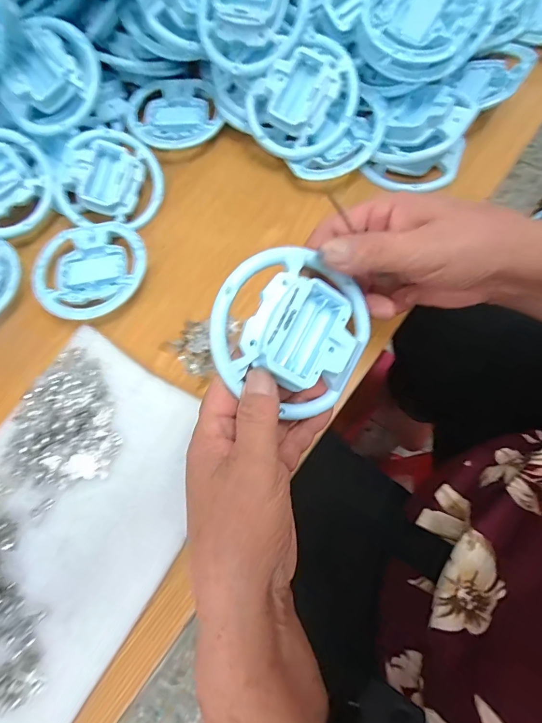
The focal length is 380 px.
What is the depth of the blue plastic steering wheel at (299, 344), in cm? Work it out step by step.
Edges: (289, 246), (289, 421)
Physical span ≈ 10.6 cm
Span in pixels = 421 − 246 = 175 px
Distance from the camera = focal length × physical span / span in pixels = 380 × 10.6 / 175 = 23.0 cm
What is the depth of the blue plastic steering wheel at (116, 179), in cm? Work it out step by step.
Edges: (55, 179), (164, 179)
Physical span ≈ 10.5 cm
Span in pixels = 164 − 55 = 109 px
Distance from the camera = focal length × physical span / span in pixels = 380 × 10.5 / 109 = 36.6 cm
